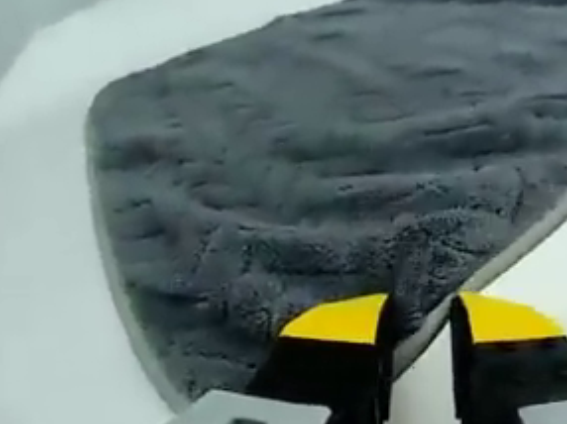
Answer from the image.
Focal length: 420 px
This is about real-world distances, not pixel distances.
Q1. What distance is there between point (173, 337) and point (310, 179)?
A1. Roughly 3.5 in in a straight line.

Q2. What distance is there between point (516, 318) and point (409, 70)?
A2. Roughly 7.4 in in a straight line.

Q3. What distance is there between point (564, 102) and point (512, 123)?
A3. Roughly 1.5 in in a straight line.

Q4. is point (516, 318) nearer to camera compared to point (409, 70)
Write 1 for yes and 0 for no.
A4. 1

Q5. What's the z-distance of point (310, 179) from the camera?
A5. Somewhere near 7.1 in.

